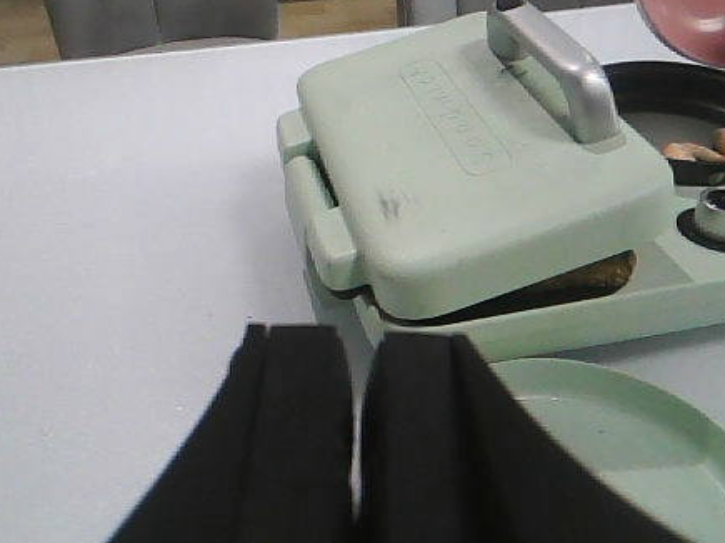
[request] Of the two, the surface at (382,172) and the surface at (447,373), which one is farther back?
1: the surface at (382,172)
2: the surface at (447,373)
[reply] 1
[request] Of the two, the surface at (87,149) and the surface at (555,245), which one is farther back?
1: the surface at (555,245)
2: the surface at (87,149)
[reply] 2
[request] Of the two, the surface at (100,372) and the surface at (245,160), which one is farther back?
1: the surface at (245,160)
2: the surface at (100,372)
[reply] 1
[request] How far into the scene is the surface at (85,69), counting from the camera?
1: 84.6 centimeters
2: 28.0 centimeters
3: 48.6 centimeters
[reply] 1
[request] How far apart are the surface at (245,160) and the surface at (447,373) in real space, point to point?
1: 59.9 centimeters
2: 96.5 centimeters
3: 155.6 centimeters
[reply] 1
